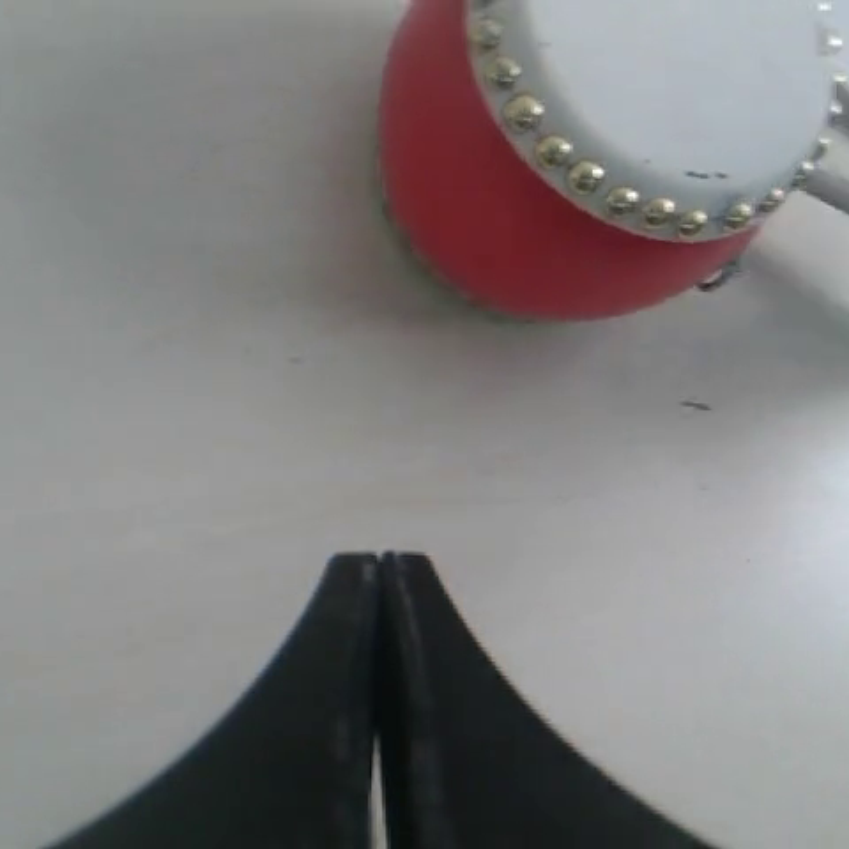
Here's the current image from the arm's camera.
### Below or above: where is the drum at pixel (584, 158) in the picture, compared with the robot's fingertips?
above

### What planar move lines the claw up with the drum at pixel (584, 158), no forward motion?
right: 0.053 meters / up: 0.047 meters

